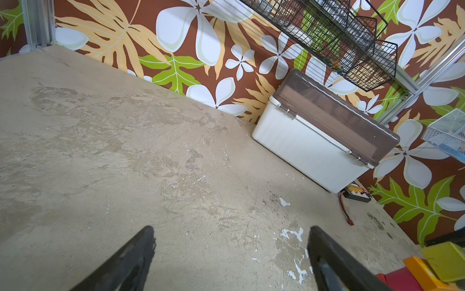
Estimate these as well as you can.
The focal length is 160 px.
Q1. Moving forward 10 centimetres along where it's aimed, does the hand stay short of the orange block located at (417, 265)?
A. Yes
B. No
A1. B

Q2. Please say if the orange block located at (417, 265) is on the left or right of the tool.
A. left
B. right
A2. B

